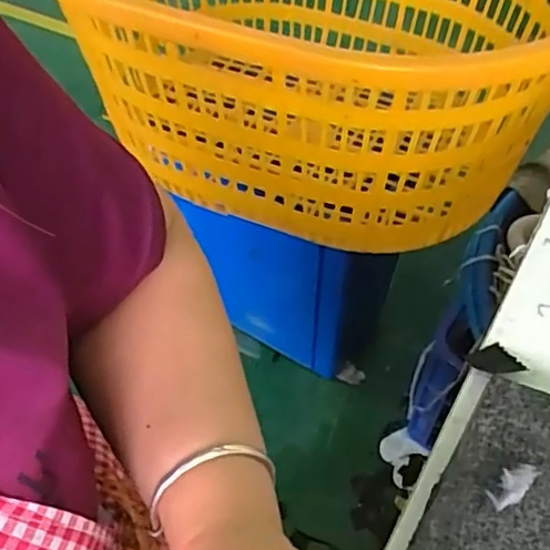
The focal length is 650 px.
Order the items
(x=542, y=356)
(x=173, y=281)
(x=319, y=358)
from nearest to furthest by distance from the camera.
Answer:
1. (x=173, y=281)
2. (x=542, y=356)
3. (x=319, y=358)

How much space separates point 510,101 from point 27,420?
0.51m

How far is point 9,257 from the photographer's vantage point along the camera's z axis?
215mm

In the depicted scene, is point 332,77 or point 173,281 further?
point 332,77

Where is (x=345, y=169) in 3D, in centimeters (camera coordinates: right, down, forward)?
(7.1, -10.4, 65.3)

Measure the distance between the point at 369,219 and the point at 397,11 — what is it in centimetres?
42.6

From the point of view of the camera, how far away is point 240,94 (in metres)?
0.61

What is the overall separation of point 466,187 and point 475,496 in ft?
1.41

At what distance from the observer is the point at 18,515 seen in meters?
0.21

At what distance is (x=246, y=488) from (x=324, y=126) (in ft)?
1.37

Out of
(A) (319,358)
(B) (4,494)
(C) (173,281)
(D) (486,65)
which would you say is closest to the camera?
(B) (4,494)

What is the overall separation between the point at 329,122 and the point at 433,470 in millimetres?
355

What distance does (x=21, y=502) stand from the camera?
0.683 ft

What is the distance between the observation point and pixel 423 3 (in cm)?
94.2

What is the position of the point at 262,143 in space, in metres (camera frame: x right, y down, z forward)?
(-0.012, -0.131, 0.666)

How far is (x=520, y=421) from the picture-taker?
334mm

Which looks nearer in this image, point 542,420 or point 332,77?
point 542,420

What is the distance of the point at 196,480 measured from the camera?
0.26 m

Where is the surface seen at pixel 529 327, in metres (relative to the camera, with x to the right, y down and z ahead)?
(0.157, 0.033, 0.393)

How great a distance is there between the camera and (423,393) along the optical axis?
1.02 metres

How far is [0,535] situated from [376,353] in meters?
1.10

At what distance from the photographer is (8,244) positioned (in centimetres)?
21.3
